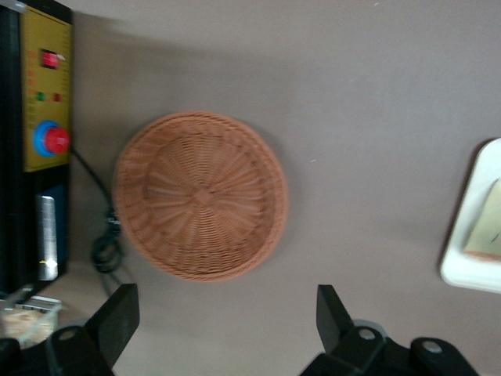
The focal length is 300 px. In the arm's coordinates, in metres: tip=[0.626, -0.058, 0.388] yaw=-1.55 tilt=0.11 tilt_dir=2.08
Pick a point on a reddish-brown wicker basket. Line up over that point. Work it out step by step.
Reddish-brown wicker basket: pixel (200, 189)
Where the gripper would land: (264, 177)
Gap right in the picture ≈ -0.115 m
Gap up in the picture ≈ -0.026 m
Picture right, in the arm's axes = (cos(yaw), sin(yaw)) = (cos(-1.55), sin(-1.55)) = (0.021, -1.000)
Picture up, in the arm's axes = (-sin(yaw), cos(yaw)) = (1.000, 0.021)
Move = gap right × picture right + gap up × picture up = -0.115 × (0.021, -1.000) + (-0.026) × (1.000, 0.021) = (-0.028, 0.114) m
Goal = tip + move = (0.626, -0.058) + (-0.028, 0.114) = (0.598, 0.056) m
Length of the move = √((-0.028)² + 0.114²) = 0.117 m
Lined up before moving (within 0.02 m)? 0.117 ≥ 0.02, so no
